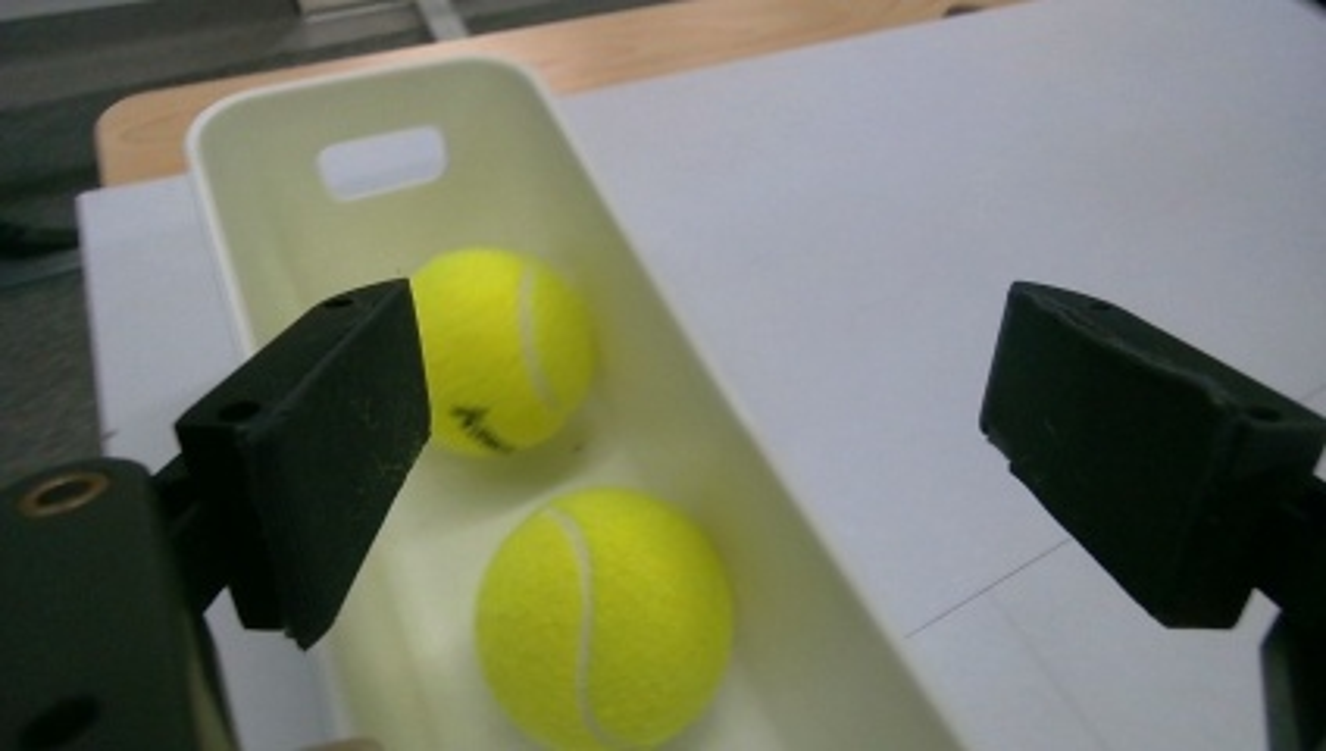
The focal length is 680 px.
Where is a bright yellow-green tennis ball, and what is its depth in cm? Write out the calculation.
Pixel: (605, 596)
Opposite edges: (476, 624), (732, 613)
Size in pixels = sqrt((732 - 476)^2 + (624 - 613)^2) = 256 px
True size ≈ 6.7 cm
Depth = focal length * true size / size in pixels = 680 * 6.7 / 256 = 17.8 cm
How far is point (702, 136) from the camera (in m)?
0.353
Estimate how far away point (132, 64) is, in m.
1.400
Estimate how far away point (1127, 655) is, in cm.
22.4
